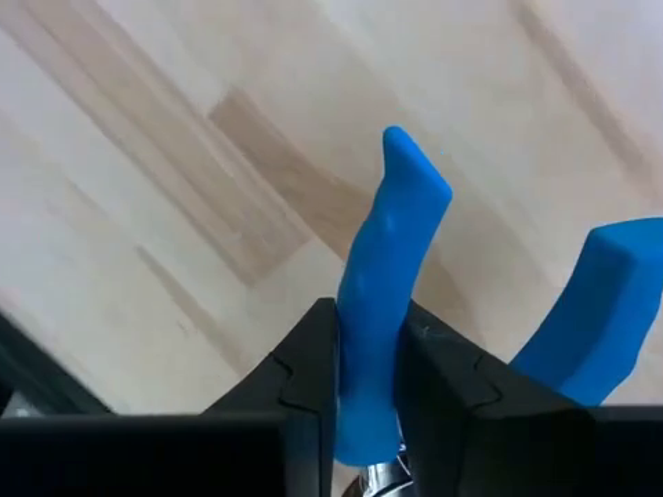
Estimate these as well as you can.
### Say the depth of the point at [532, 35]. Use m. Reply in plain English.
Looks like 0.120 m.

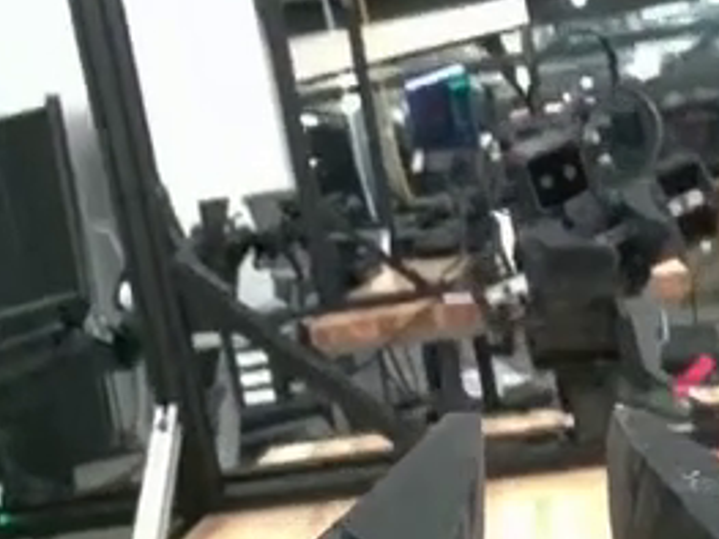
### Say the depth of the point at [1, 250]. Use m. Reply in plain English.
Looks like 3.517 m.

